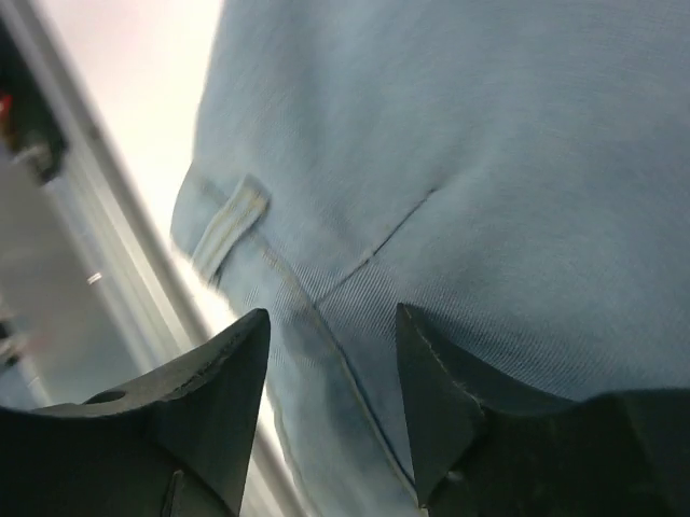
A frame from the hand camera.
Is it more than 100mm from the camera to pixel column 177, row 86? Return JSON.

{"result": true}

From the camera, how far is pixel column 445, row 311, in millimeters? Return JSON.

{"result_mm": 129}

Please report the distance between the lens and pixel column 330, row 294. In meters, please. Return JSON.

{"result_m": 0.150}

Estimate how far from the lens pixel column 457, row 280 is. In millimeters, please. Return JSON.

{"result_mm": 126}

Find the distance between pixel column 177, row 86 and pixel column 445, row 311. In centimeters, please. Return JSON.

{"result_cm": 17.1}

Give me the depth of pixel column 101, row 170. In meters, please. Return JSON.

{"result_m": 0.297}

